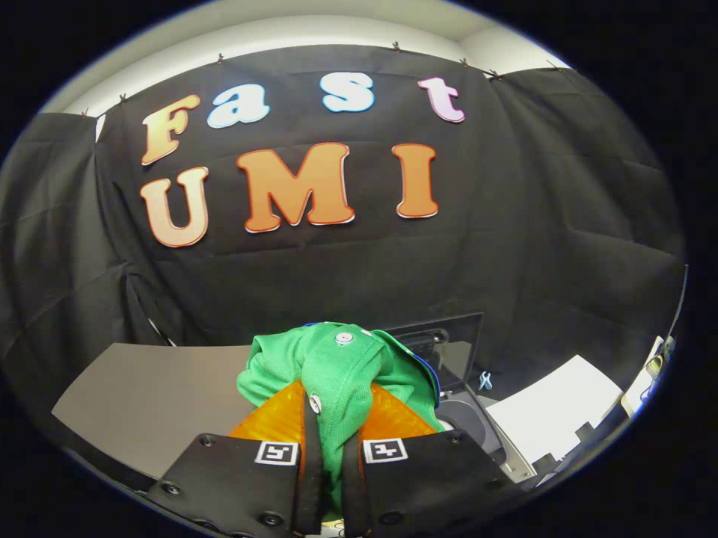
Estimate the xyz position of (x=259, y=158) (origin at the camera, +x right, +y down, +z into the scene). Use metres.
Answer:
(-0.323, -0.440, 0.704)

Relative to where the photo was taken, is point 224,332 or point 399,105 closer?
point 399,105

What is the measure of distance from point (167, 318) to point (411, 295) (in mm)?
1152

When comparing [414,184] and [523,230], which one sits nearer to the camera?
[414,184]

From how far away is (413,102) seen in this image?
0.702m

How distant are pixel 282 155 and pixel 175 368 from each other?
76.9cm

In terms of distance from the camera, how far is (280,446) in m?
0.057

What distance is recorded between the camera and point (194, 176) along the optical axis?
68.0 cm

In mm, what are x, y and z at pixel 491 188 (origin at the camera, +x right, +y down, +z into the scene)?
(543, -374, 841)

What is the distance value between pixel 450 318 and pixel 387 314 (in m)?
0.542

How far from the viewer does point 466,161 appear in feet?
2.623

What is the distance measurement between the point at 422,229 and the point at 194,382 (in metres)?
0.848

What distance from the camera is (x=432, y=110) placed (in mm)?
720

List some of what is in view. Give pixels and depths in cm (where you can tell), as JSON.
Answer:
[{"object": "washing machine", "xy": [471, 415], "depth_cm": 40.6}, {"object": "grey tabletop", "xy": [146, 403]}, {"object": "white sheet", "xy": [553, 415]}, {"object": "bunched green garment", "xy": [344, 366], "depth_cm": 11.5}]

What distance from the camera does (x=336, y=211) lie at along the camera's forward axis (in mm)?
807

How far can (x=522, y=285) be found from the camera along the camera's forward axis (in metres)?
0.957

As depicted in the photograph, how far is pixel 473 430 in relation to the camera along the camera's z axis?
0.380 metres

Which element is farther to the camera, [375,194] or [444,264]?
[444,264]
